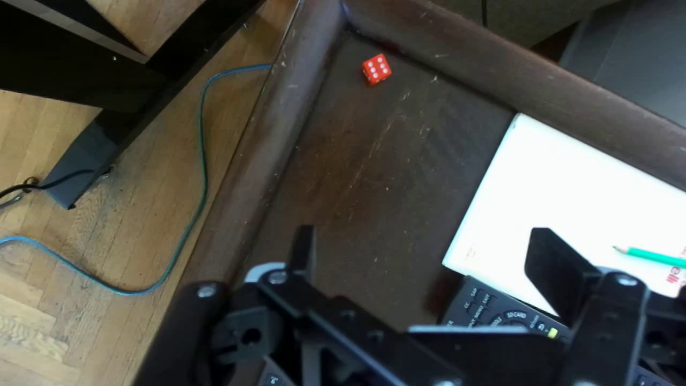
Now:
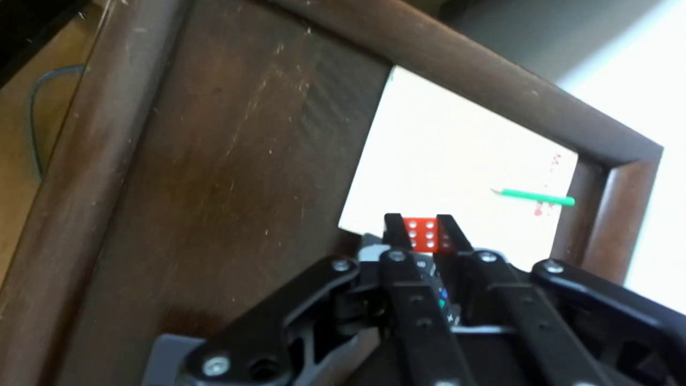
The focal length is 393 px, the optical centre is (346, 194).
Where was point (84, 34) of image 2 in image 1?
[245, 40]
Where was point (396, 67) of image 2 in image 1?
[520, 115]
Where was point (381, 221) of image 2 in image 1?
[489, 266]
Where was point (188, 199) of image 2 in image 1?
[314, 223]
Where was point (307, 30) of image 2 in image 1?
[434, 78]
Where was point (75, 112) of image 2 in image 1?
[239, 152]
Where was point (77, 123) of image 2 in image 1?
[240, 160]
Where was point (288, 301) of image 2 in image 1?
on the gripper
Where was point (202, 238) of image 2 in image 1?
[321, 256]
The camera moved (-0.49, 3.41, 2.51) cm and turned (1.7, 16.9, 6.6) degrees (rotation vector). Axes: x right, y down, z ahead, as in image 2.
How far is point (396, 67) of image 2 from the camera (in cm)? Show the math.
Same point in image 1: (520, 115)
Lens distortion: small
Without the rotation = (520, 115) rotated by (-1.7, -16.9, -6.6) degrees = (385, 121)
Parallax in y = 121 − 67 = 54 px
Pixels from centre = 121 − 194 = -73 px
Depth = (focal length × move down − pixels from centre × move ahead) ÷ parallax = (393 × 3.41 − (-73) × 2.51) ÷ 54 = (1340.13 − (-183.23)) ÷ 54 = 1523.36 ÷ 54 = 28.2 cm
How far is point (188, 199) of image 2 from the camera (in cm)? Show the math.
Same point in image 1: (314, 223)
Lens distortion: small
Without the rotation = (314, 223) rotated by (-1.7, -16.9, -6.6) degrees = (195, 248)
Parallax in y = 248 − 199 = 49 px
Pixels from centre = 248 − 194 = 54 px
Depth = (focal length × move down − pixels from centre × move ahead) ÷ parallax = (393 × 3.41 − 54 × 2.51) ÷ 49 = (1340.13 − 135.54) ÷ 49 = 1204.59 ÷ 49 = 24.6 cm
